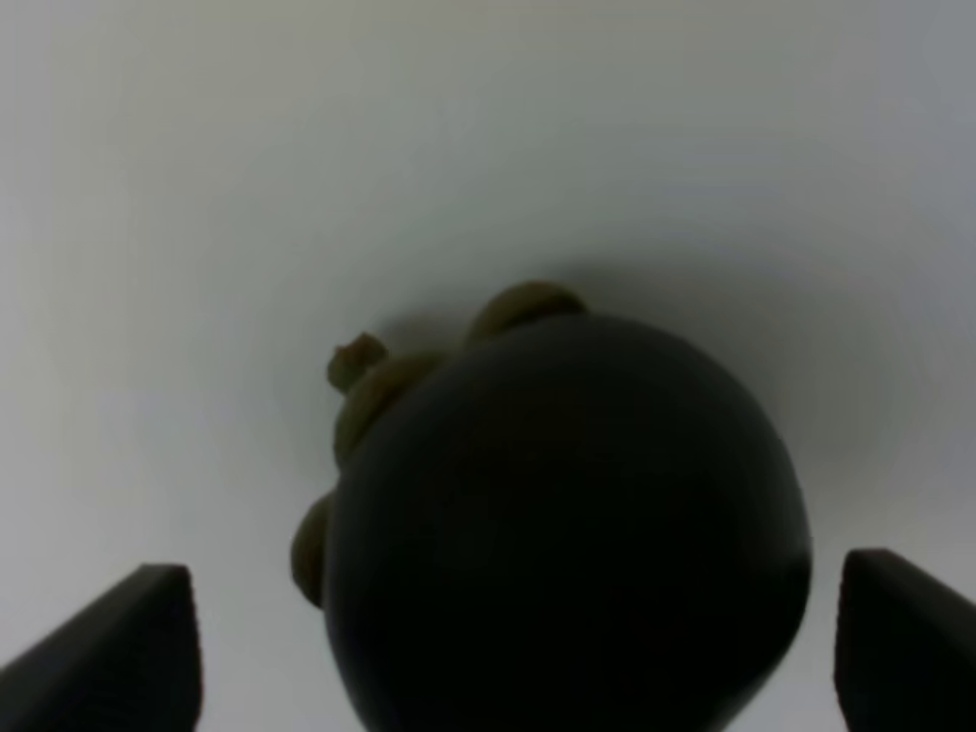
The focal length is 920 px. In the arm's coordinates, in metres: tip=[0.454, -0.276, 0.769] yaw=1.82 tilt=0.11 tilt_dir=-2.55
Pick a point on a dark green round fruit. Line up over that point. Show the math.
Dark green round fruit: at (565, 520)
Spot straight below the gripper: (524, 608)
Gap right in the image ≈ 0.004 m
Gap up in the image ≈ 0.016 m
Image right, in the arm's axes = (cos(yaw), sin(yaw)) = (cos(1.82), sin(1.82)) = (-0.247, 0.969)
Image up, in the arm's axes = (-sin(yaw), cos(yaw)) = (-0.969, -0.247)
Move = gap right × image right + gap up × image up = 0.004 × (-0.247, 0.969) + 0.016 × (-0.969, -0.247) = (-0.016, 0.000) m
Goal = tip + move = (0.454, -0.276) + (-0.016, 0.000) = (0.438, -0.276) m
Distance to move = √((-0.016)² + 0.000²) = 0.016 m
Lined up to begin with (within 0.02 m)? 0.016 < 0.02, so yes
